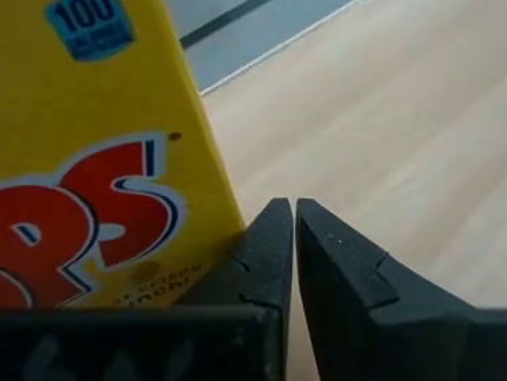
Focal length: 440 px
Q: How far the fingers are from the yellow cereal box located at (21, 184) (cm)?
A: 6.3 centimeters.
